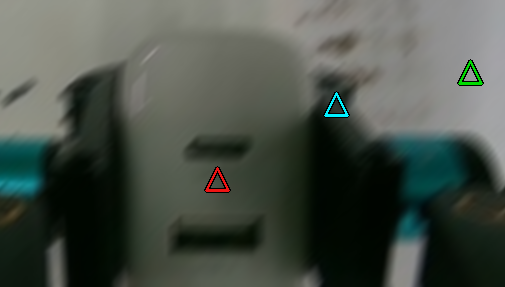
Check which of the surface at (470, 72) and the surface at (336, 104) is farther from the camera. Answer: The surface at (470, 72)
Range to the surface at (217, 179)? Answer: About 93 millimeters
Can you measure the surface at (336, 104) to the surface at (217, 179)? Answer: About 23 millimeters
